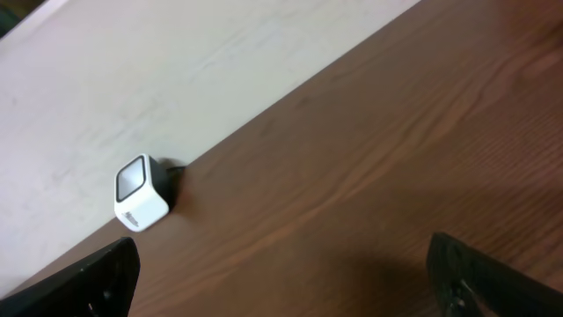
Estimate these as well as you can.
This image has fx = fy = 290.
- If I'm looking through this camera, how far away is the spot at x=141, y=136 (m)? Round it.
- 0.57 m
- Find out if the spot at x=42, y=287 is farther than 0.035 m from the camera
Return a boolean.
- True
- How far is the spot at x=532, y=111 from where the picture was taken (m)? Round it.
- 0.26 m
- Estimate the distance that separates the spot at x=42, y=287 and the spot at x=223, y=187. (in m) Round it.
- 0.41 m
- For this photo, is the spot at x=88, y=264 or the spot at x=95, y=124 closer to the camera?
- The spot at x=88, y=264
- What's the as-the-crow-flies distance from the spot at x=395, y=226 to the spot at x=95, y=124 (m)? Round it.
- 0.55 m
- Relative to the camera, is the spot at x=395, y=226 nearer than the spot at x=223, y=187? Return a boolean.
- True
